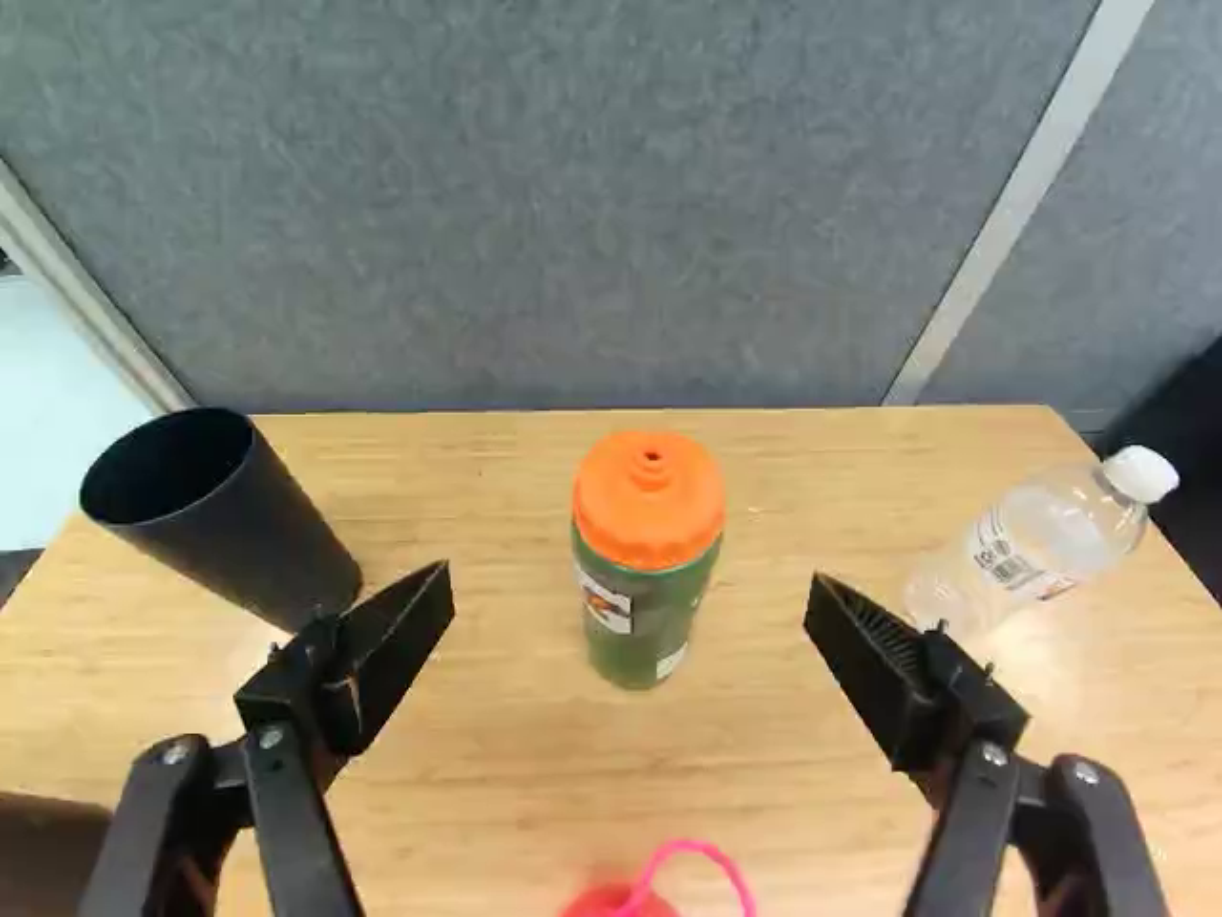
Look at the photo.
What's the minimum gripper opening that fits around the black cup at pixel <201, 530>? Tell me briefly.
Around 8.9cm across.
